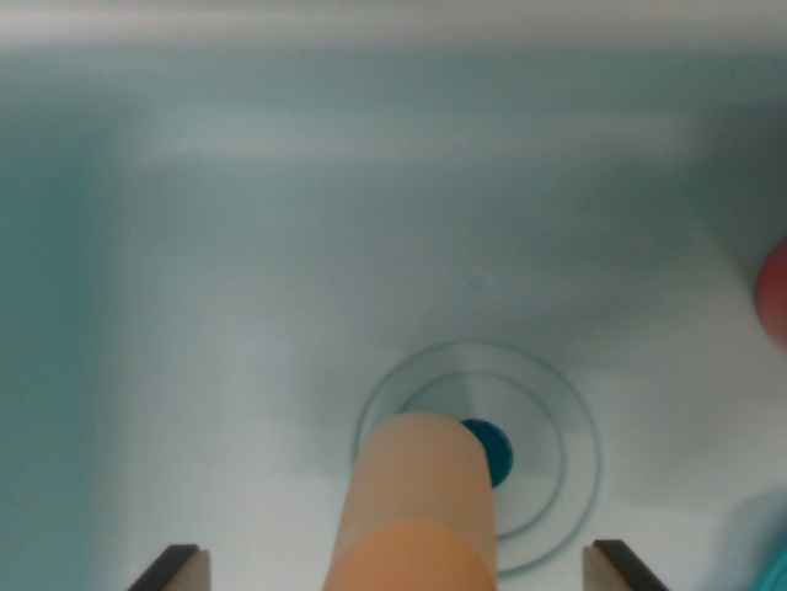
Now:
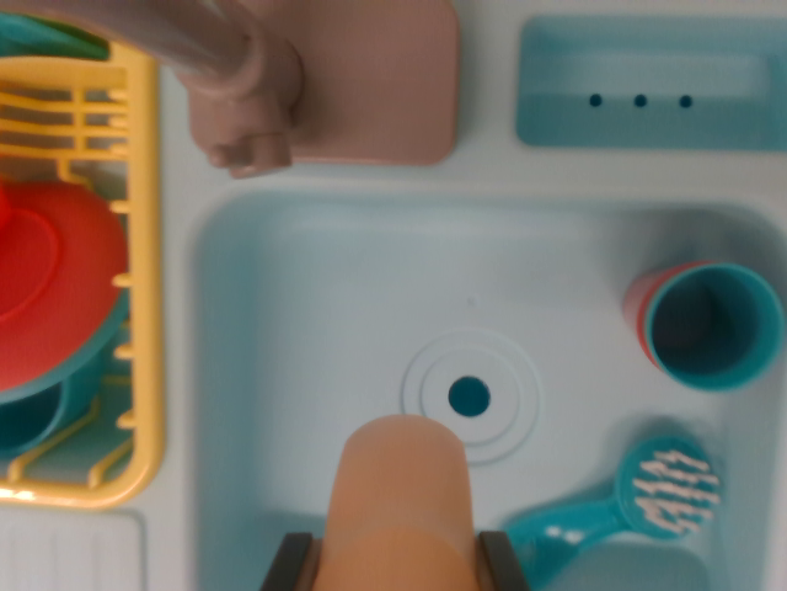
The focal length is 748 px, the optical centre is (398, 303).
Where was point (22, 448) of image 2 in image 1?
out of view
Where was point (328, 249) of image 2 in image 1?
[227, 197]
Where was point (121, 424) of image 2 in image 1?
out of view
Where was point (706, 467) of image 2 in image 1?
out of view
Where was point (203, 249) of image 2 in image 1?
out of view
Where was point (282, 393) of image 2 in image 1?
[151, 450]
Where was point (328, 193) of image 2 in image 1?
[177, 53]
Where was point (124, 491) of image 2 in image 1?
out of view
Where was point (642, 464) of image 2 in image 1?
out of view
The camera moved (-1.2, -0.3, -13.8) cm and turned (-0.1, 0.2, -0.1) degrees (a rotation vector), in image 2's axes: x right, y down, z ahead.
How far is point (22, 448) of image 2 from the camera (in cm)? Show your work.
Same point in image 1: out of view, so can't triangulate
Depth by eye ≈ 28.4 cm
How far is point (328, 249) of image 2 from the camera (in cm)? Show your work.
Same point in image 1: (227, 197)
Lens distortion: small
Without the rotation = (227, 197) rotated by (0.1, -0.2, 0.1) degrees = (224, 195)
Disparity in x = 224 - 328 = -104 px
Pixels from centre = 224 - 398 = -174 px
Depth = (focal length · move right - pixels from centre · move ahead) / disparity = (748 · (-1.2) - (-174) · (-13.8)) / (-104) = (-897.6 - 2401.2) / (-104) = -3298.8 / (-104) = 31.7 cm
